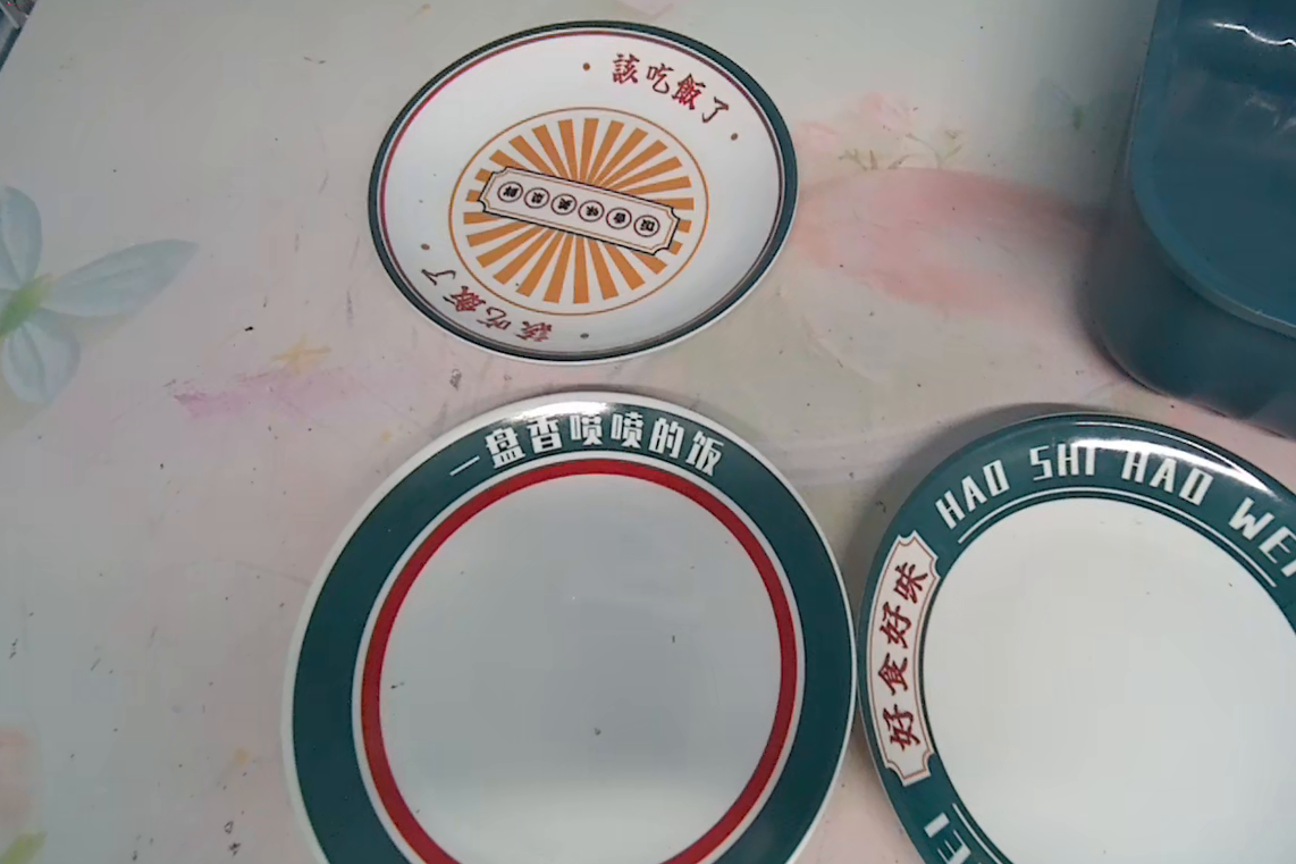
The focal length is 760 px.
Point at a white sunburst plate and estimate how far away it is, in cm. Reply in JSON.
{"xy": [583, 183], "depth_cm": 34.5}
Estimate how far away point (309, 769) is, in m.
0.235
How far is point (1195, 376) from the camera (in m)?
0.282
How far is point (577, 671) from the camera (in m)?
0.263
